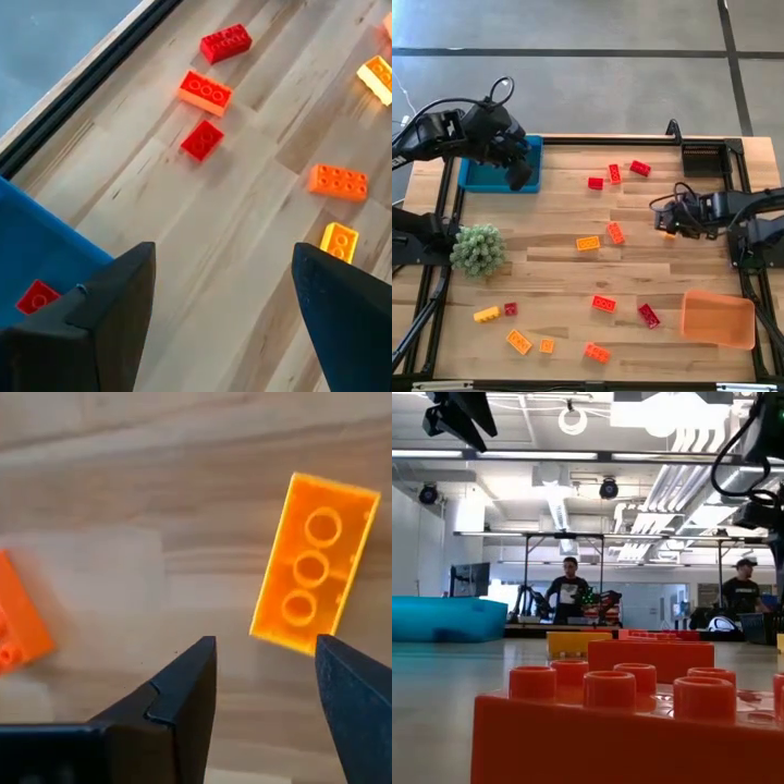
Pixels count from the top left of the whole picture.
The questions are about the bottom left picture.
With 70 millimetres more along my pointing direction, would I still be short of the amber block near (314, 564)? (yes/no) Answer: No.
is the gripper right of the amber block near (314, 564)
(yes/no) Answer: No.
